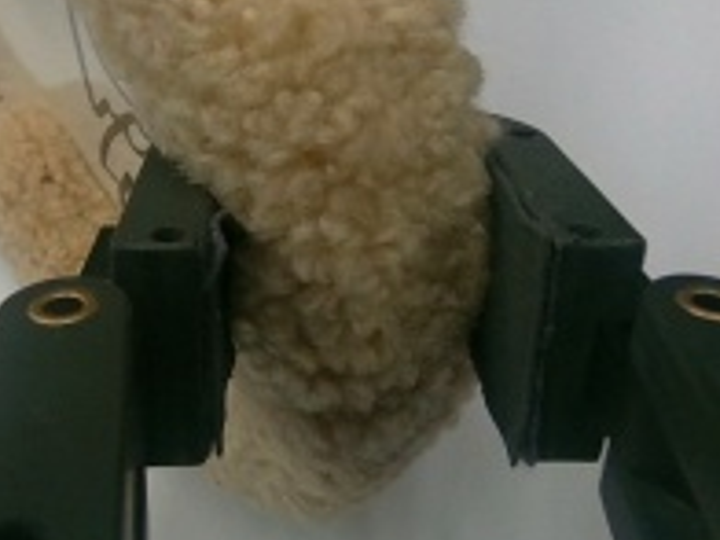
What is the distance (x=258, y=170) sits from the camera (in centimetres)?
8.9

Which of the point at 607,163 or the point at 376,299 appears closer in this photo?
the point at 376,299

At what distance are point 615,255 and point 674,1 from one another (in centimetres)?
14.7

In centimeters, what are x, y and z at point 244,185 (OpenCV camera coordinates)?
(-1.3, -1.0, 8.9)

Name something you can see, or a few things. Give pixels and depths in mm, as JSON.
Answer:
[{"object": "fleece", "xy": [288, 53], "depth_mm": 86}]

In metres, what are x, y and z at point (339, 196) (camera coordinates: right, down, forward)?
(-0.003, -0.008, 0.090)

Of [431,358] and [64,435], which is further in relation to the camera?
[431,358]

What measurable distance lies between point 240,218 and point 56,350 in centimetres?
2.9

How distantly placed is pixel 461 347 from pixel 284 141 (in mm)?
36

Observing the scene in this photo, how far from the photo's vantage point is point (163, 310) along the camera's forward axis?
83mm

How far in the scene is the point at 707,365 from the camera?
7.3 cm

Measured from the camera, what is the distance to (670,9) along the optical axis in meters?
0.20

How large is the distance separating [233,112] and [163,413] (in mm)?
34

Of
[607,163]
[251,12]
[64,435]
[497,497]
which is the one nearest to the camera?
[64,435]

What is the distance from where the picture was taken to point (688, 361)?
0.242ft

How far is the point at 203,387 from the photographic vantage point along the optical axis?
0.09 meters

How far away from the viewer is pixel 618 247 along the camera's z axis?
0.08 m

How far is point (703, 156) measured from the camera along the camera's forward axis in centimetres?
17.9
